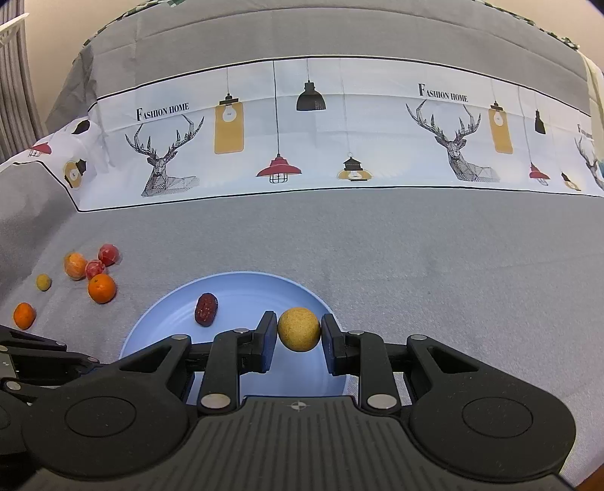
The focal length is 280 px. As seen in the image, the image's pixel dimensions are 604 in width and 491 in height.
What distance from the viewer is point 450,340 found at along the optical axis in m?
0.234

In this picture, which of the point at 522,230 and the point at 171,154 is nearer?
the point at 522,230

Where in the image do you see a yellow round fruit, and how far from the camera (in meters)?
[298, 329], 0.135 meters

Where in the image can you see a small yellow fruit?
[43,281]

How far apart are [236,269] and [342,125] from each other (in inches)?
14.54

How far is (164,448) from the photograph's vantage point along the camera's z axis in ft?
0.125

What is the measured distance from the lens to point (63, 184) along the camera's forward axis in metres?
0.409

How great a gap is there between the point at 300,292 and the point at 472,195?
15.28 inches

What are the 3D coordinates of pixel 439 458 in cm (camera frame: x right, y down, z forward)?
(2.5, 3.7, 3.6)

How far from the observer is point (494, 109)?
0.496m

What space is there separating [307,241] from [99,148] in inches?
22.29

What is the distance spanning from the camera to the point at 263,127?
0.526 m

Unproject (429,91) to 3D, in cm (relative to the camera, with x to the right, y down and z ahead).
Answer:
(28.1, -35.3, 49.8)

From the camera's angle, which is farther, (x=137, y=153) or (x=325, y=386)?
(x=137, y=153)

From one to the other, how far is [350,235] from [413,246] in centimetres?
8.4

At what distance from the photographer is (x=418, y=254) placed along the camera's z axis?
332mm

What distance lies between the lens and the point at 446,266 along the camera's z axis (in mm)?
312

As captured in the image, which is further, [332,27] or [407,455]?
[332,27]

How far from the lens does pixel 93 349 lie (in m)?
0.236
